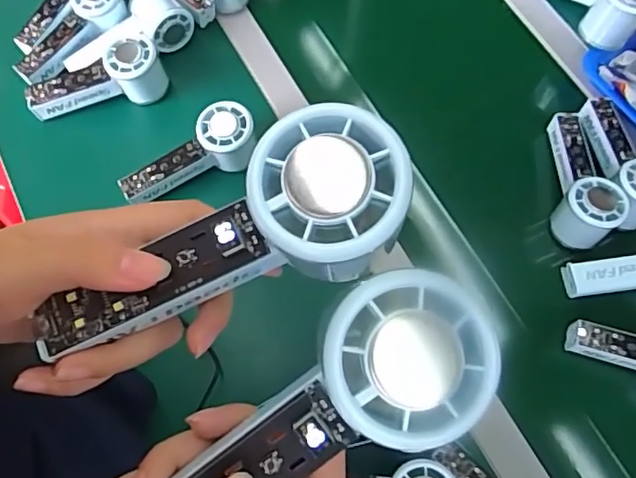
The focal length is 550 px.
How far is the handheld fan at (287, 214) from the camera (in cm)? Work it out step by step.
Opposite edges: (44, 362), (369, 111)
Real span ~ 15.8 cm
Apparent span = sqrt((369 - 44)**2 + (362 - 111)**2) = 411 px
Distance from the camera = focal length * real span / apparent span = 550 * 15.8 / 411 = 21.1 cm
